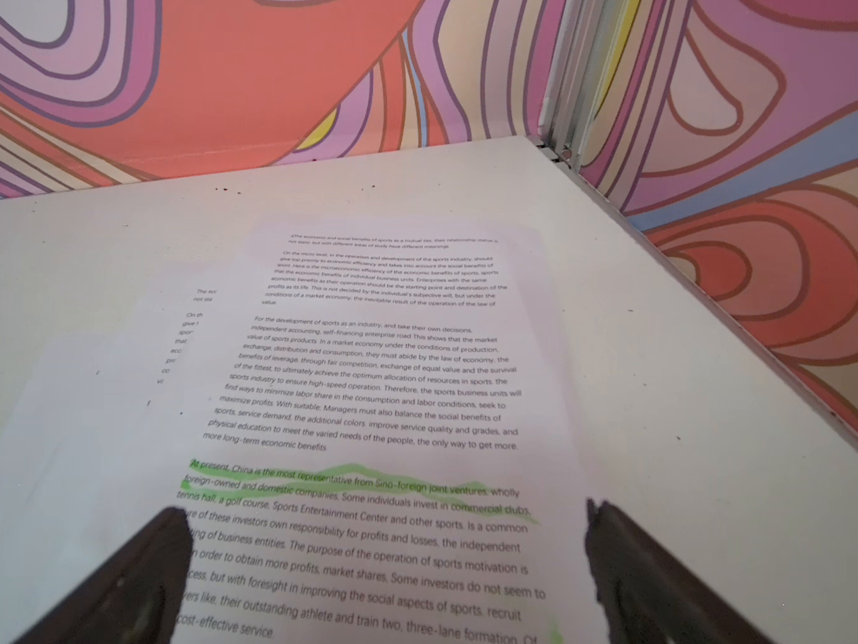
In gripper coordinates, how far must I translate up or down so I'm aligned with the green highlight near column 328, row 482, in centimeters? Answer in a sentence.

The TCP, moving up or down in gripper coordinates to center on the green highlight near column 328, row 482, needs to go 6.4 cm down.

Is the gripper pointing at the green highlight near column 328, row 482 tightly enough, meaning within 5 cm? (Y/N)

N

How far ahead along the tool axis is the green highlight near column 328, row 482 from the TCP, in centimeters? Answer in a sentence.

For the fingertips to be even with the green highlight near column 328, row 482, the arm must advance 6.5 cm.

